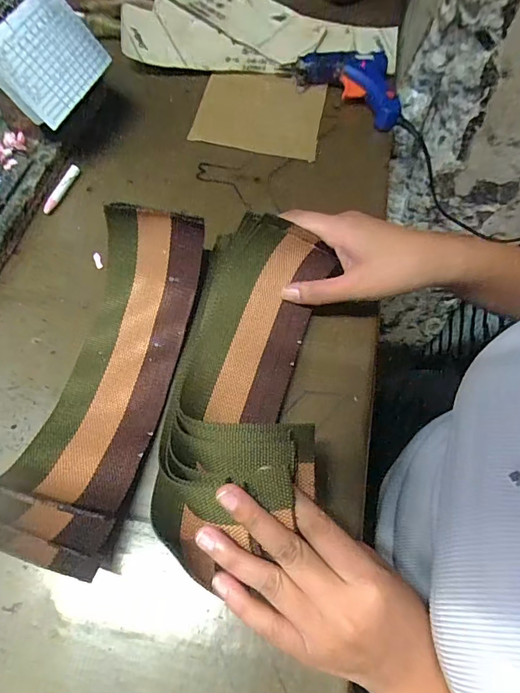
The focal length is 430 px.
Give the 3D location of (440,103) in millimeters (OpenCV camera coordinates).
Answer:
(182, -247, 470)

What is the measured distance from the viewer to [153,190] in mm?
432

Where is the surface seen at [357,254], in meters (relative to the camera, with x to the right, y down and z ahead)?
(0.070, -0.065, 0.324)

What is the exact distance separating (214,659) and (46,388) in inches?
8.89

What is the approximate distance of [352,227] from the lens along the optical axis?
0.327 metres

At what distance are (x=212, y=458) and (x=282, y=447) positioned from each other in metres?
0.042

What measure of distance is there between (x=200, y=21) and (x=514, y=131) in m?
0.368

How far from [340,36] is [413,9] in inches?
3.23

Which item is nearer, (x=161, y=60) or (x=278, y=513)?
(x=278, y=513)

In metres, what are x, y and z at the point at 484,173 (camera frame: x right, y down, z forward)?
(0.235, -0.180, 0.485)

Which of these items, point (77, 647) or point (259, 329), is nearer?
point (77, 647)

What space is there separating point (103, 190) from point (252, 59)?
24.7 centimetres

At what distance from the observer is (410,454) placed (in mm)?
383

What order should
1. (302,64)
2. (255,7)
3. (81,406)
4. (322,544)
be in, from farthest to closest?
(255,7), (302,64), (81,406), (322,544)

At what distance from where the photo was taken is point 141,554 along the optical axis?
0.898 feet

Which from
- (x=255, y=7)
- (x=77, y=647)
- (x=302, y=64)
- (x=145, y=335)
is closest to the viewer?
(x=77, y=647)

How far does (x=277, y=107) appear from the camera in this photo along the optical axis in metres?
0.503

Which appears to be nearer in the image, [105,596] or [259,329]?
[105,596]

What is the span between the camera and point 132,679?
0.244 metres

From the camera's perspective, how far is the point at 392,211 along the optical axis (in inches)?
22.55

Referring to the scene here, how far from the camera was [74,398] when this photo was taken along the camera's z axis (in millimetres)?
311

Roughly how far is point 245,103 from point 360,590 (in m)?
0.497

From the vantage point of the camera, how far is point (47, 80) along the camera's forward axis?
0.364 meters
